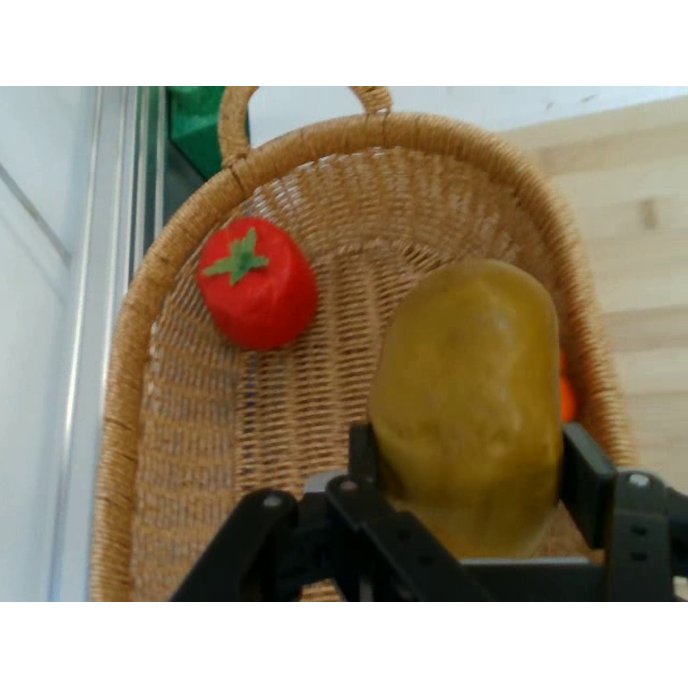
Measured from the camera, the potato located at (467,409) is 6.2 inches away.
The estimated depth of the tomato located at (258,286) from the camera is 14.4 inches.
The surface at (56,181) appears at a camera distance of 23.4 inches.
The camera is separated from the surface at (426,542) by 4.2 inches.
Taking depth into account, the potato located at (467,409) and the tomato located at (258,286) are 8.9 inches apart.
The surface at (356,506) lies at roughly 5.0 inches from the camera.
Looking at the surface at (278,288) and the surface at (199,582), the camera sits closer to the surface at (199,582).
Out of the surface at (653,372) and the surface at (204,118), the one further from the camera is the surface at (204,118).
